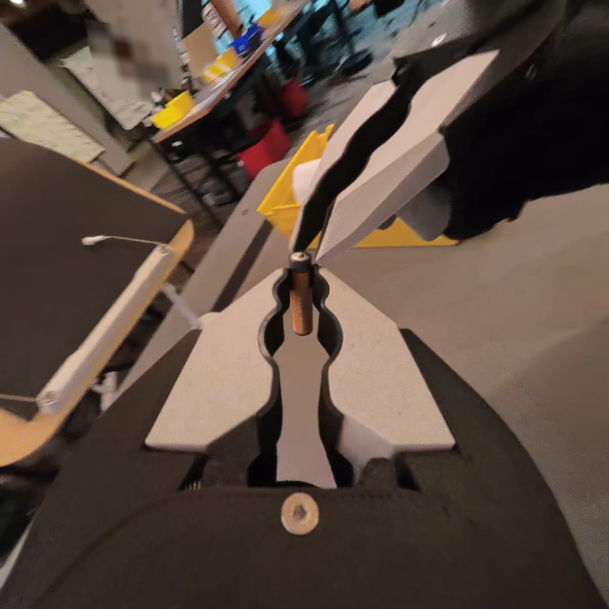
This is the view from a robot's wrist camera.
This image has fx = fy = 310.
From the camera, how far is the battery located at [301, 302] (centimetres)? 14.4 centimetres
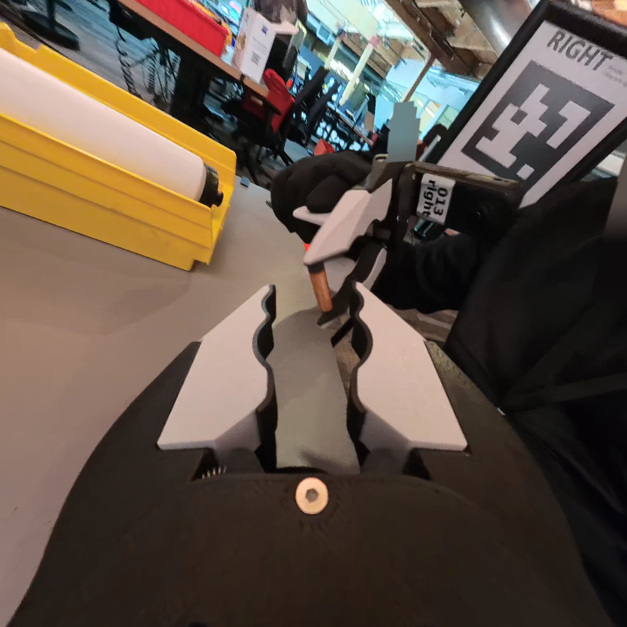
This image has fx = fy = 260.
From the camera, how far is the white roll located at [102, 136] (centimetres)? 25.6 centimetres
